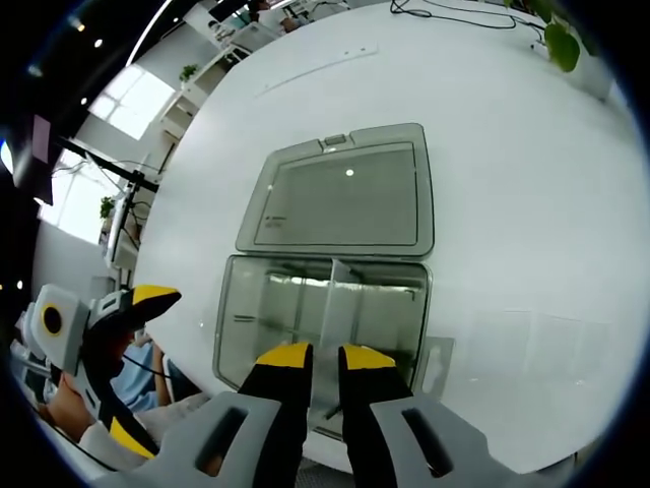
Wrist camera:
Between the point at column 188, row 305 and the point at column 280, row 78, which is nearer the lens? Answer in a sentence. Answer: It's the point at column 188, row 305.
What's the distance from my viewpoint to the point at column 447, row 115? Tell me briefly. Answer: Around 168mm.
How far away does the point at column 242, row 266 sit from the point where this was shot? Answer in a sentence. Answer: Its depth is about 184mm.
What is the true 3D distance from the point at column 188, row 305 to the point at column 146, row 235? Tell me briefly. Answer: About 436mm, straight-line.
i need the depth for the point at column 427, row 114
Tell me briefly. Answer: 179mm, roughly.
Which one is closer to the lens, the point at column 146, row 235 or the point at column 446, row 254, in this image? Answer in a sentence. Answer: The point at column 446, row 254 is nearer the lens.
